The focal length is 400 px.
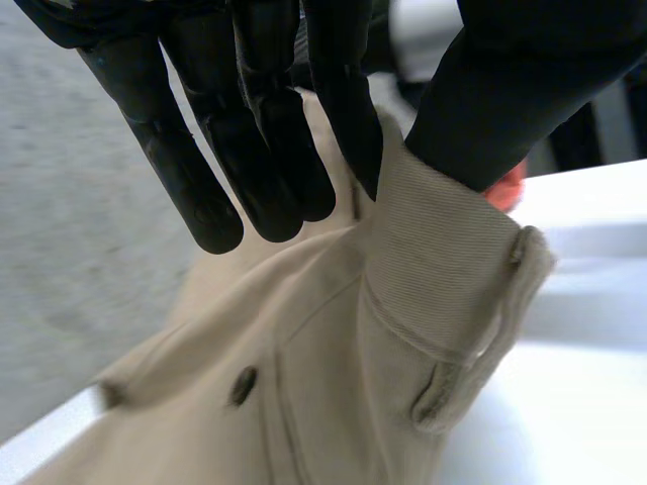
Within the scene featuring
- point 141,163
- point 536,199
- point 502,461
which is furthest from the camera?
point 141,163

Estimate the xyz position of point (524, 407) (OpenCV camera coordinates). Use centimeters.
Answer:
(12.9, 10.4, 25.4)

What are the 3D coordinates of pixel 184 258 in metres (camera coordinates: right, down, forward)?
(-0.249, 0.022, 0.705)

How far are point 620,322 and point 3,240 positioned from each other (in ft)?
2.339

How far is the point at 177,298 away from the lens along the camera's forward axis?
69.4 cm

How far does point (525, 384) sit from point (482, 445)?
57 millimetres

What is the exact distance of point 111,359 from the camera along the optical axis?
0.626 meters

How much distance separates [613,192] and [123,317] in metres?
0.716

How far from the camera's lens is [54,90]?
59.0cm

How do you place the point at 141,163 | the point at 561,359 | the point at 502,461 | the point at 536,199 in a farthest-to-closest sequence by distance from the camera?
the point at 141,163
the point at 536,199
the point at 561,359
the point at 502,461

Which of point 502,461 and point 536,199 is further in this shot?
point 536,199

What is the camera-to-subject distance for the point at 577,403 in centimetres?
24.1

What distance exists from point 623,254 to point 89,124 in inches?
28.27

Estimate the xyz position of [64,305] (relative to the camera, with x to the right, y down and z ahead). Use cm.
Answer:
(-39.0, 9.0, 59.0)

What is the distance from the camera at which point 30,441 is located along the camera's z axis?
51.0cm

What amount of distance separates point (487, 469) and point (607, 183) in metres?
0.435

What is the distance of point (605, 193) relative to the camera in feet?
1.568

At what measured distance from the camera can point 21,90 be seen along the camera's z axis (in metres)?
0.565

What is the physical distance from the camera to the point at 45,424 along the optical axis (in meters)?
0.539

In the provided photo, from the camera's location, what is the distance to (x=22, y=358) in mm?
557

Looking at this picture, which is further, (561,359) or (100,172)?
(100,172)

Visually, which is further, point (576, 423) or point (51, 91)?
point (51, 91)

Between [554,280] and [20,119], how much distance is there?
70.9 centimetres
